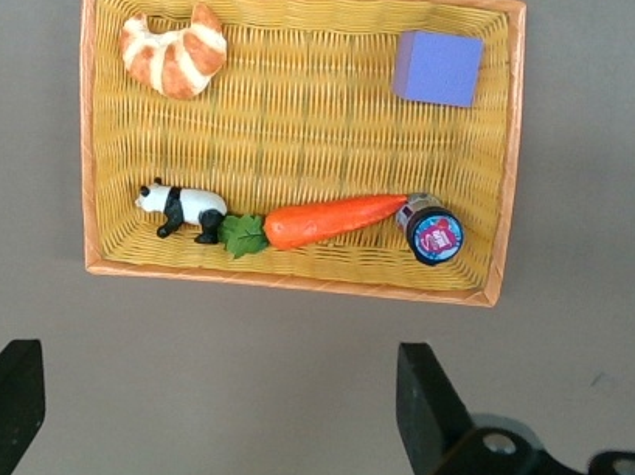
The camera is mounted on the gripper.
measured depth of the toy panda: 595 mm
measured depth of the carrot: 591 mm
measured depth of the purple block: 532 mm
measured depth of the small jar: 528 mm
measured depth of the orange-yellow woven tray: 578 mm
measured depth of the croissant: 559 mm
